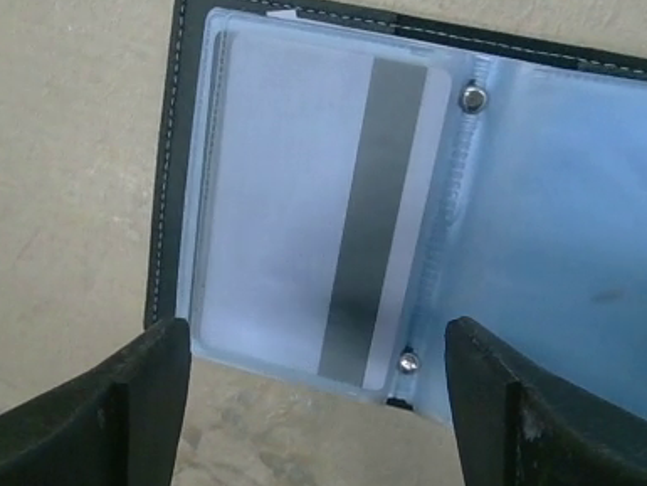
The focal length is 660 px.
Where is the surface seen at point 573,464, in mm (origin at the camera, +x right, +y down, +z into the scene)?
(28, 25, 74)

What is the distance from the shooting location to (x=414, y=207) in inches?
6.39

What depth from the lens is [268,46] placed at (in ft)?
0.527

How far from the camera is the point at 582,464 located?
72 millimetres

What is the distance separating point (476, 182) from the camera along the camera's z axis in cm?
15.7

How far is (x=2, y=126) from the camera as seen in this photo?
0.200 metres

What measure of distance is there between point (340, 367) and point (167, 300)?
56 millimetres

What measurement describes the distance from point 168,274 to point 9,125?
0.067 meters

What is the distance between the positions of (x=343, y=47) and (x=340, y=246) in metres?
0.049

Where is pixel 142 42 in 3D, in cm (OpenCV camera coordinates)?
(-4.9, -5.4, 18.1)

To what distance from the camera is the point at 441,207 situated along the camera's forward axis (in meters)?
0.161

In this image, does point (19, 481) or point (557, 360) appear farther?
point (557, 360)

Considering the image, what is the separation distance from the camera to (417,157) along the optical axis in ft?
0.521

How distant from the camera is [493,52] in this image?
0.155 m

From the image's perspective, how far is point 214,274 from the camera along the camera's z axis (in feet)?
0.599

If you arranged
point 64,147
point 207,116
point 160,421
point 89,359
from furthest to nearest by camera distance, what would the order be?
1. point 89,359
2. point 64,147
3. point 207,116
4. point 160,421

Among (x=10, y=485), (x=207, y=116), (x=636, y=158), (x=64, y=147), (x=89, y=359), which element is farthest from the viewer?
(x=89, y=359)

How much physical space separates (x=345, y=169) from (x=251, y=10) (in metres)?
0.046

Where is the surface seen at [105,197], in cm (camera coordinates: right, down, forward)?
(-6.5, -1.3, 19.7)

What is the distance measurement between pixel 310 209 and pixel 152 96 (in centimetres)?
5.6

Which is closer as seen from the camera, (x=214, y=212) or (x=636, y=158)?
(x=636, y=158)

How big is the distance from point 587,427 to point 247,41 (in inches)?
4.67
